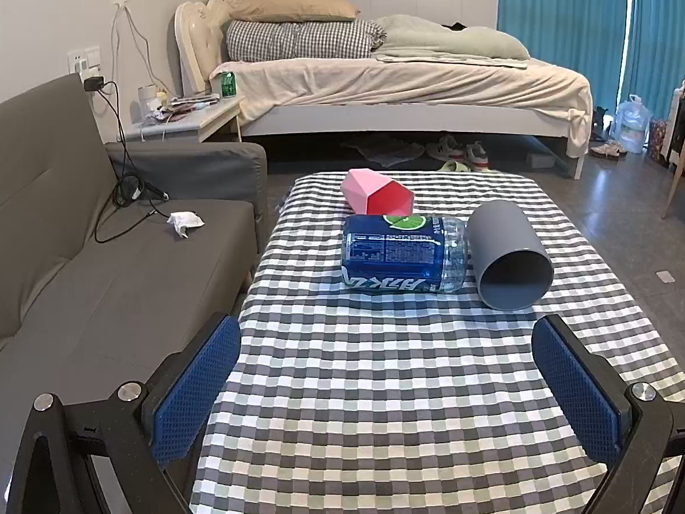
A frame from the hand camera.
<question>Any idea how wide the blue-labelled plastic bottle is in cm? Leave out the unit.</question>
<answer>6.7</answer>
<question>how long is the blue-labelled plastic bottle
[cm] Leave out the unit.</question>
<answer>10.9</answer>
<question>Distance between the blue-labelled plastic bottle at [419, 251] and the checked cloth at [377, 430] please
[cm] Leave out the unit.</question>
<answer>15.1</answer>
